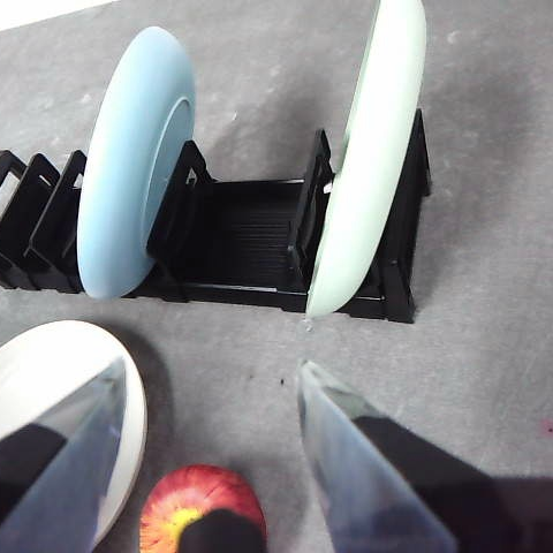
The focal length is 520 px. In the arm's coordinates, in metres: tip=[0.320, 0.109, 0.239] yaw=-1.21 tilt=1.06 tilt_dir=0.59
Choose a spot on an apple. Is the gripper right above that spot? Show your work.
Apple: at (195, 490)
Going straight down, the gripper lands at: (351, 538)
Error right in the image ≈ -0.074 m
Error up in the image ≈ 0.018 m
Image right, in the arm's axes = (cos(yaw), sin(yaw)) = (cos(-1.21), sin(-1.21)) = (0.353, -0.936)
Image up, in the arm's axes = (-sin(yaw), cos(yaw)) = (0.936, 0.353)
Move = error right × image right + error up × image up = -0.074 × (0.353, -0.936) + 0.018 × (0.936, 0.353) = (-0.009, 0.076) m
Goal = tip + move = (0.320, 0.109) + (-0.009, 0.076) = (0.311, 0.185) m
Length of the move = √((-0.009)² + 0.076²) = 0.077 m
Lined up (within 0.02 m)? 0.077 ≥ 0.02, so no
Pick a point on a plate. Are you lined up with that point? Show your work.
Plate: at (143, 127)
Going straight down, the gripper lands at: (351, 538)
Error right in the image ≈ -0.063 m
Error up in the image ≈ 0.192 m
Image right, in the arm's axes = (cos(yaw), sin(yaw)) = (cos(-1.21), sin(-1.21)) = (0.353, -0.936)
Image up, in the arm's axes = (-sin(yaw), cos(yaw)) = (0.936, 0.353)
Move = error right × image right + error up × image up = -0.063 × (0.353, -0.936) + 0.192 × (0.936, 0.353) = (0.157, 0.127) m
Goal = tip + move = (0.320, 0.109) + (0.157, 0.127) = (0.477, 0.236) m
Length of the move = √(0.157² + 0.127²) = 0.202 m
Lined up (within 0.02 m)? 0.202 ≥ 0.02, so no
